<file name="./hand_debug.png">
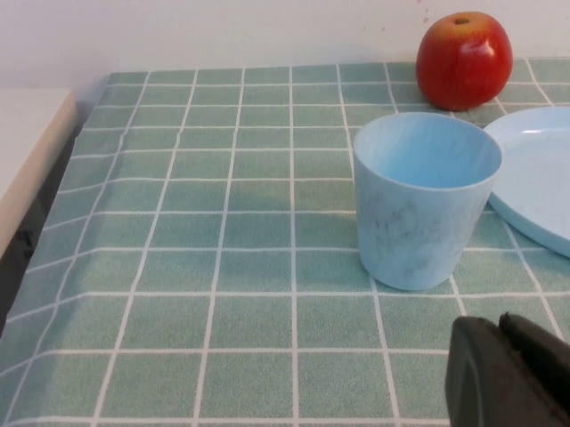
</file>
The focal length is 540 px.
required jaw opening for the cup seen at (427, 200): 0.07 m
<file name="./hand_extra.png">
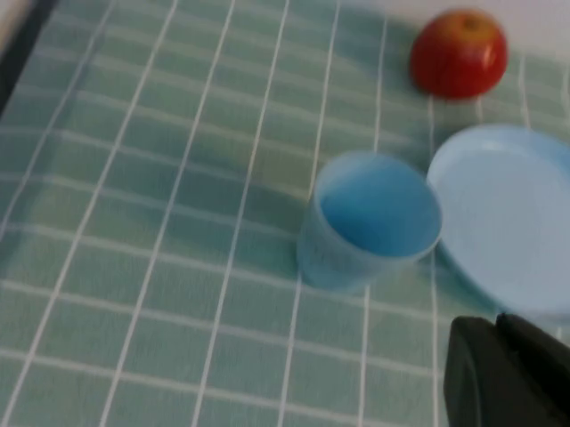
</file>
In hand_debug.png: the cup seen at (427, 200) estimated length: 0.11 m
